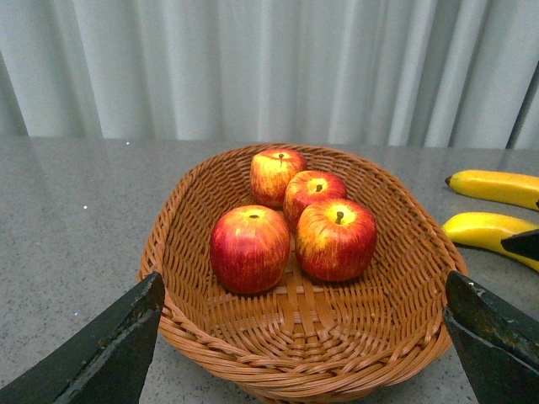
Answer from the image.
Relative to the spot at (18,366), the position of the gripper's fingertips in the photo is higher.
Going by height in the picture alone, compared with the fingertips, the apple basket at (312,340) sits lower.
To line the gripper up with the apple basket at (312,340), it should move 2.3 cm to the right and 13.9 cm down.
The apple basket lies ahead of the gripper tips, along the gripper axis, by 8.7 cm.
